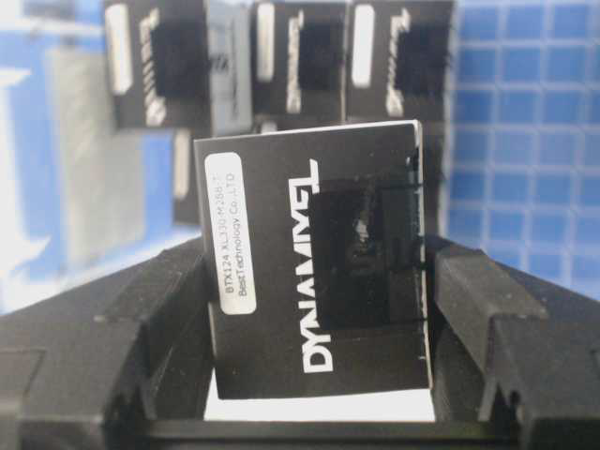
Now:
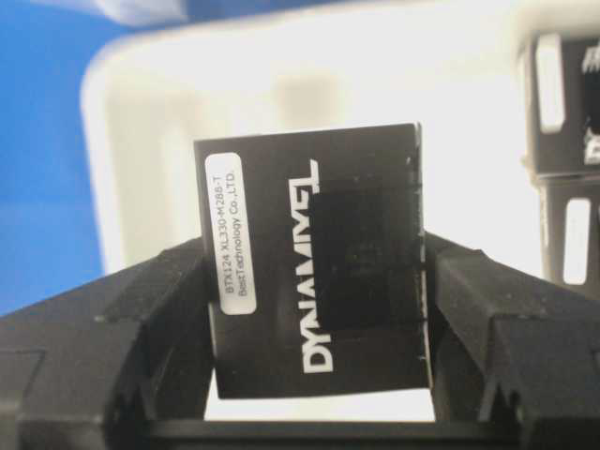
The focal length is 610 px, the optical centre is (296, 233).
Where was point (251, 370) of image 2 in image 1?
moved
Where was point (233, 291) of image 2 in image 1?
moved
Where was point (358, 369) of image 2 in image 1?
moved
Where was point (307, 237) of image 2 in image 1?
moved
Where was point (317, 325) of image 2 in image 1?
moved
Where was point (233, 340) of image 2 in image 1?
moved
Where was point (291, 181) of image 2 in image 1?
moved
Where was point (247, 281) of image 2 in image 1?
moved
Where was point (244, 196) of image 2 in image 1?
moved
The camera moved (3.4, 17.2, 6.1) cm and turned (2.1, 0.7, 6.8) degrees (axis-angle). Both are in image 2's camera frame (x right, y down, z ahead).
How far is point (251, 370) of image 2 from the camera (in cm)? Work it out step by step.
Same point in image 1: it moved, so can't triangulate
Depth by eye ≈ 13.6 cm
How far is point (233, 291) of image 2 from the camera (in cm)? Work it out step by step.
Same point in image 1: it moved, so can't triangulate
Depth by eye ≈ 13.3 cm
